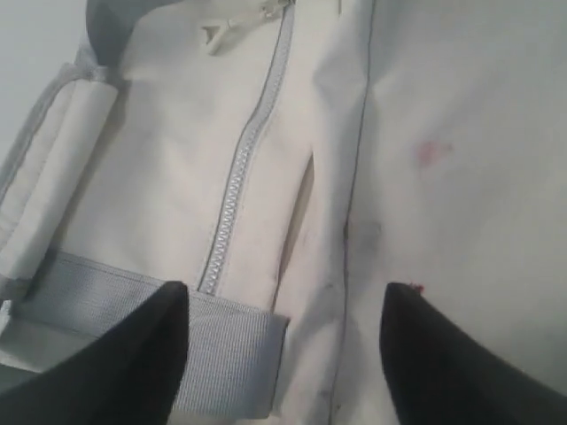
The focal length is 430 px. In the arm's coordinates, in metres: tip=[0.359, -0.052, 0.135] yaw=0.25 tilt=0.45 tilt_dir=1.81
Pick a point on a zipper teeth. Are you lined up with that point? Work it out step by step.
Zipper teeth: at (251, 133)
Spot straight below the gripper: (284, 279)
Offset right in the image ~ -0.017 m
Offset up in the image ~ 0.070 m
Image right, in the arm's axes = (cos(yaw), sin(yaw)) = (cos(0.25), sin(0.25)) = (0.969, 0.247)
Image up, in the arm's axes = (-sin(yaw), cos(yaw)) = (-0.247, 0.969)
Move = offset right * image right + offset up * image up = -0.017 * (0.969, 0.247) + 0.070 * (-0.247, 0.969) = (-0.034, 0.064) m
New position = tip + move = (0.359, -0.052) + (-0.034, 0.064) = (0.325, 0.012) m
Length of the move = sqrt((-0.034)**2 + 0.064**2) = 0.072 m
Lined up (within 0.02 m)? 0.072 >= 0.02, so no
